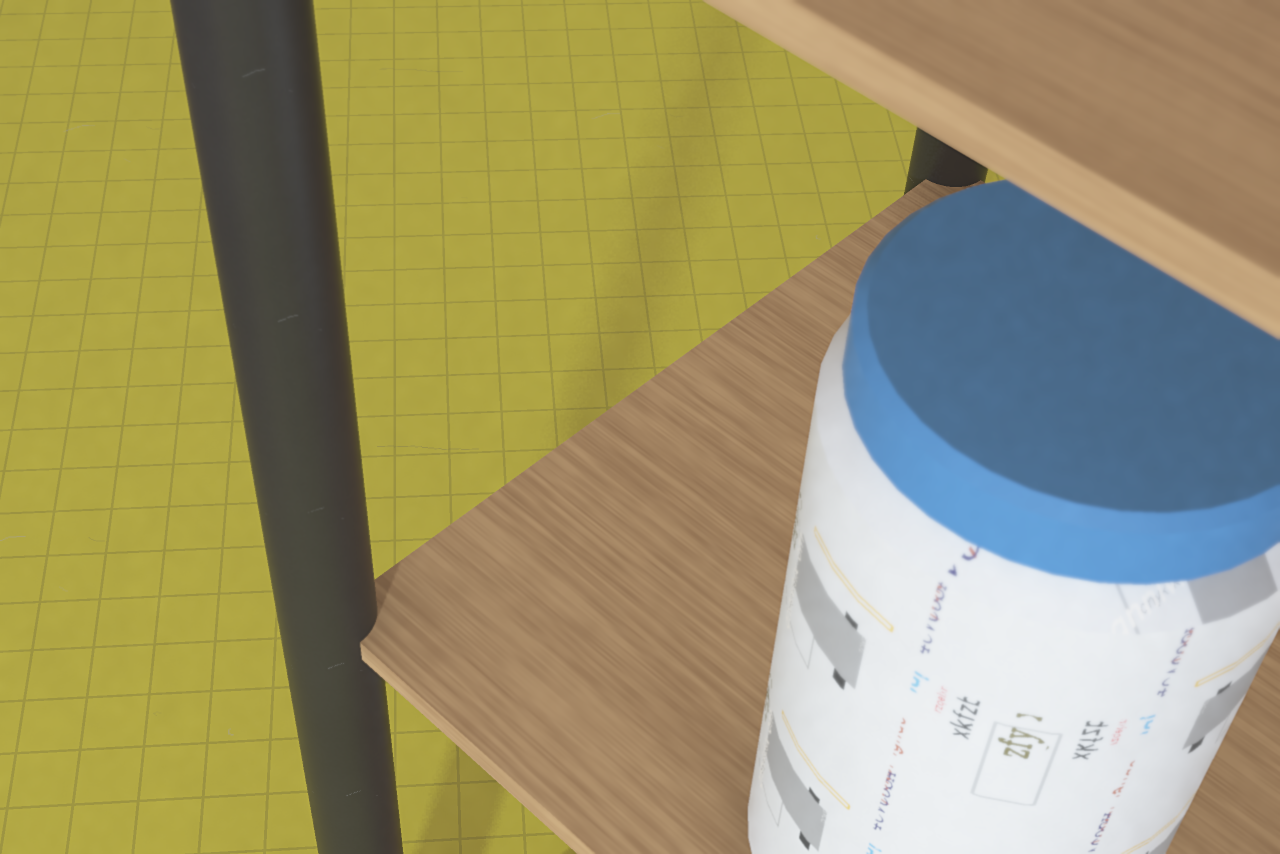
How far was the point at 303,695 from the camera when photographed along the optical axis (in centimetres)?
41.6

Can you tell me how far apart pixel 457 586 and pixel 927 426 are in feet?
0.61

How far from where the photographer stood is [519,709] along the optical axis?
393mm

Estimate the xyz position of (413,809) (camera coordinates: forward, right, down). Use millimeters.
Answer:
(627, -77, 130)

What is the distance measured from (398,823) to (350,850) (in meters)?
0.01

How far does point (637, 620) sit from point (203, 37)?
17.7 centimetres

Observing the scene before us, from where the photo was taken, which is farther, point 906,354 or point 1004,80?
point 906,354

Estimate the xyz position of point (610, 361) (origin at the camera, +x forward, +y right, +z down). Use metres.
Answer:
(0.773, -0.012, -0.027)

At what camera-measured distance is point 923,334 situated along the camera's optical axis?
0.866 ft

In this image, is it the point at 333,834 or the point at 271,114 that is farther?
the point at 333,834

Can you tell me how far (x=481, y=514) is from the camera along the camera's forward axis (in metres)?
0.43

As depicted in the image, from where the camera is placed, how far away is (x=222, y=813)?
0.62 metres

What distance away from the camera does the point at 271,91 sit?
29.0cm

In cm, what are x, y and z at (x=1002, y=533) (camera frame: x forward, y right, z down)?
(25.0, 4.9, 1.4)

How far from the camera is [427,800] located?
629 mm

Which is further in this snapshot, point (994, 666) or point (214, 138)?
point (214, 138)

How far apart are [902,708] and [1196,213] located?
0.12 m

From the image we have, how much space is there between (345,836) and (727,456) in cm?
13.4

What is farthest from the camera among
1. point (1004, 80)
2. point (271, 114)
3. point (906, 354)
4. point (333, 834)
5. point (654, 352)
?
point (654, 352)

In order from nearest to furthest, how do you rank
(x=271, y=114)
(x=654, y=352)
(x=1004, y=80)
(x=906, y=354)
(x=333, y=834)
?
(x=1004, y=80) → (x=906, y=354) → (x=271, y=114) → (x=333, y=834) → (x=654, y=352)

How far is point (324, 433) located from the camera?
0.35m

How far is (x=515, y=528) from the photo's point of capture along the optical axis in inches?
16.79

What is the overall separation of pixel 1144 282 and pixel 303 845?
42.2 centimetres
